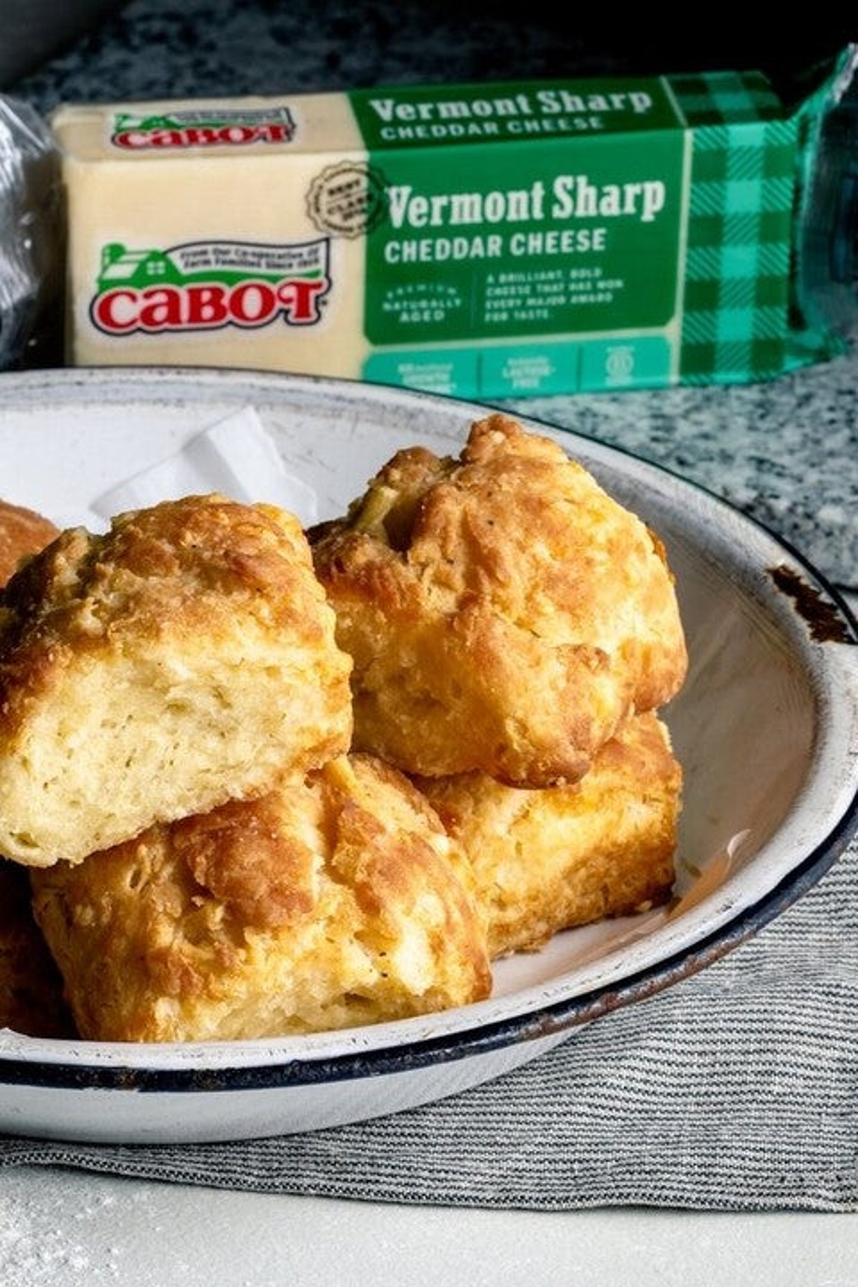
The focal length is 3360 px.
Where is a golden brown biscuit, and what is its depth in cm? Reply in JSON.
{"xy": [269, 917], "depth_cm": 45.4}
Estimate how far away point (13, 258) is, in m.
0.62
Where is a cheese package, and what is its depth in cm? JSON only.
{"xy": [444, 235], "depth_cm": 63.1}
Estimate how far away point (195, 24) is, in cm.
78.3
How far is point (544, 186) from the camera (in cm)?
63.3
